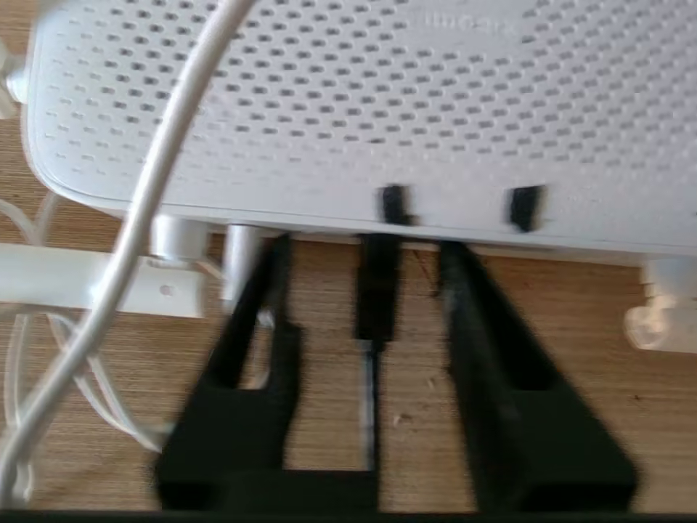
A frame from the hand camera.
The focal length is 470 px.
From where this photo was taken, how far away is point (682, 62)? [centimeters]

12.6 centimeters.

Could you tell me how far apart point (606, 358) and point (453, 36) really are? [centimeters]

11.6 centimeters.

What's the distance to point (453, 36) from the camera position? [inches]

4.8 inches.

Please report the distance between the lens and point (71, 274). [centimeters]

12.3 centimeters.

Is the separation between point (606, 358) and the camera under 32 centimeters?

Yep.

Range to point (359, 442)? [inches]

6.0 inches.

